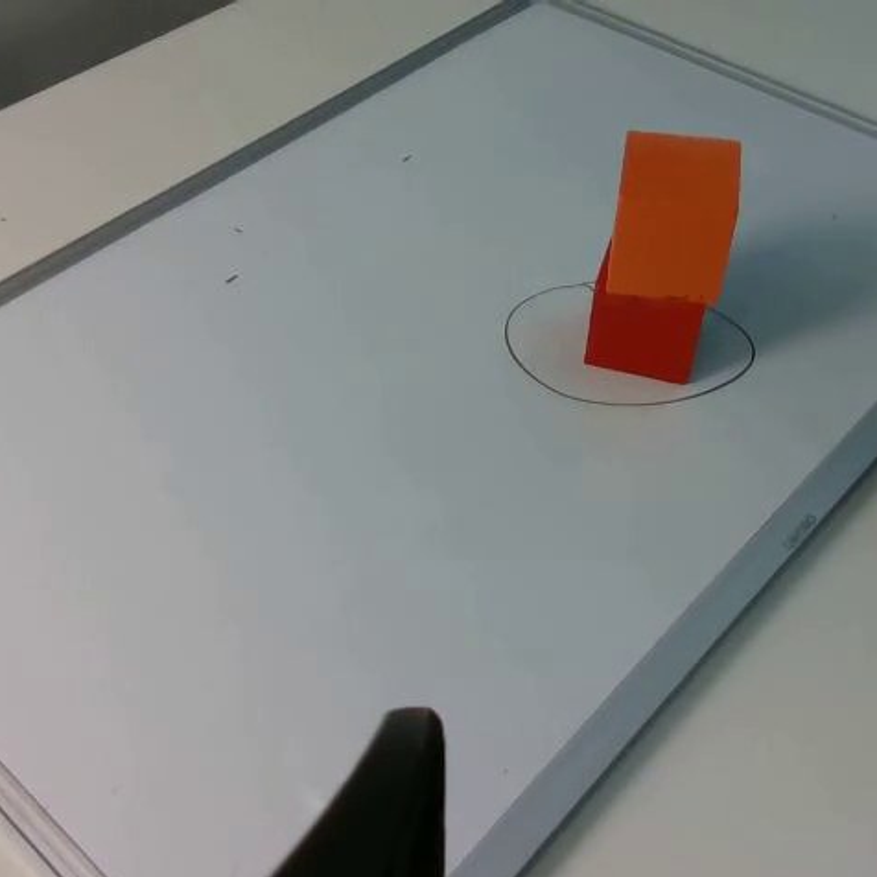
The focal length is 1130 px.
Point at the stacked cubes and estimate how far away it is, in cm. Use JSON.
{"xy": [660, 258], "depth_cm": 48.1}
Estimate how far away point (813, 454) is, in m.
0.504
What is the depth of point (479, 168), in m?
0.646
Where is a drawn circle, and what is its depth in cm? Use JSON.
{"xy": [540, 367], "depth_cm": 53.7}
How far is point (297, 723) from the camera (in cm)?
41.5
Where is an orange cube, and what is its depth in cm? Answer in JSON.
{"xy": [678, 214], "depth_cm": 46.7}
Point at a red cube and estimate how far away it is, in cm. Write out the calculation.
Position in the image: (645, 338)
Endpoints: (591, 302), (701, 326)
Apparent span = √((701 − 591)² + (326 − 302)²) = 113 px
Physical span ≈ 5.0 cm
Depth = focal length × physical span / apparent span = 1130 × 5.0 / 113 = 50.0 cm
